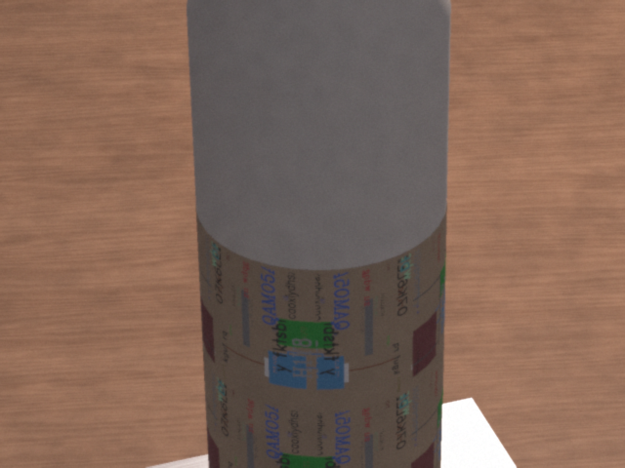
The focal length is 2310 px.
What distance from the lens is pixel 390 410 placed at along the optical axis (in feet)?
2.666

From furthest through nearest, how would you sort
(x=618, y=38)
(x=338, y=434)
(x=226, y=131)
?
1. (x=618, y=38)
2. (x=338, y=434)
3. (x=226, y=131)

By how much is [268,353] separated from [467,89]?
2.096 meters

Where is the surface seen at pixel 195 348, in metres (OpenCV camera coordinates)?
(-0.122, 0.120, 2.414)

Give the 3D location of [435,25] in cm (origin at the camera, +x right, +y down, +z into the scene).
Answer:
(4.0, -6.8, 74.8)

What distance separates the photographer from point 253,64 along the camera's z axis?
0.735 metres

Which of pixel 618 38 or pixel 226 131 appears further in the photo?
pixel 618 38

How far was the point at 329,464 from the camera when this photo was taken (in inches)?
32.17

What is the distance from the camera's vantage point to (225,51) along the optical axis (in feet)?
2.428

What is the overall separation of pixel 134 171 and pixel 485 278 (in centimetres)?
46.3

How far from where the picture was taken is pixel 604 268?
2529mm

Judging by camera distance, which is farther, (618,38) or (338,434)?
(618,38)

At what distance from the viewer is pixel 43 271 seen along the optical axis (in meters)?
2.540

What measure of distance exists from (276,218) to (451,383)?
1.608 metres

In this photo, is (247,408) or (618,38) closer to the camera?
(247,408)

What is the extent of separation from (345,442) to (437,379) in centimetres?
4.5

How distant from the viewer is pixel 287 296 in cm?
78.0

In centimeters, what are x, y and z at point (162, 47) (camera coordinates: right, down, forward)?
(-19.3, -24.1, 297.3)

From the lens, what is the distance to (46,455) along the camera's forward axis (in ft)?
7.435

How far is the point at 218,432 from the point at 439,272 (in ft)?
0.338

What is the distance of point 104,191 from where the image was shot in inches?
105.44

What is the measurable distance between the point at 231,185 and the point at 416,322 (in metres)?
0.085

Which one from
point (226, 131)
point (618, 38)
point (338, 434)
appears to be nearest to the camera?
point (226, 131)
